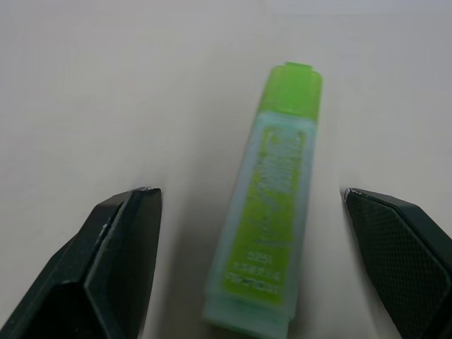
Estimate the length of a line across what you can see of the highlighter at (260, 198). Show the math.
Real size: about 2.4 cm
Endpoints: (232, 194), (307, 205)
Size in the image = sqrt((307 - 232)^2 + (205 - 194)^2) = 76 px
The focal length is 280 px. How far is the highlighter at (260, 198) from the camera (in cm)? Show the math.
Distance = focal length * real size / size in the image = 280 * 2.4 / 76 = 8.8 cm
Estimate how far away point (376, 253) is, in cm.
7.8
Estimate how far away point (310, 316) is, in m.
0.09
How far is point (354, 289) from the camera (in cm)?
8.9
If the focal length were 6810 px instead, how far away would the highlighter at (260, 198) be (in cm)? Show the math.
Distance = focal length * real size / size in the image = 6810 * 2.4 / 76 = 215.1 cm
